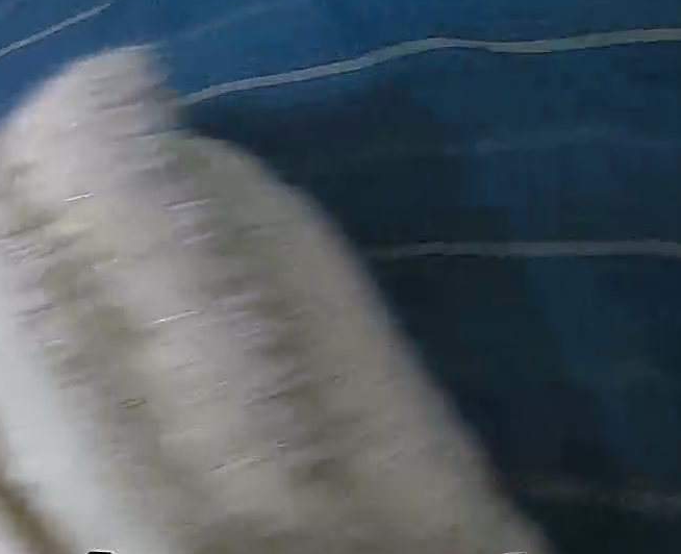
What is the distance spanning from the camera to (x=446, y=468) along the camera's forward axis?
167 mm

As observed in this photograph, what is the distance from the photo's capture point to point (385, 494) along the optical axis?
0.531 ft

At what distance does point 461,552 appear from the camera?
6.15 inches

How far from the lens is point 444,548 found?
0.156 meters

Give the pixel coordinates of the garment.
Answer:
(146, 442)
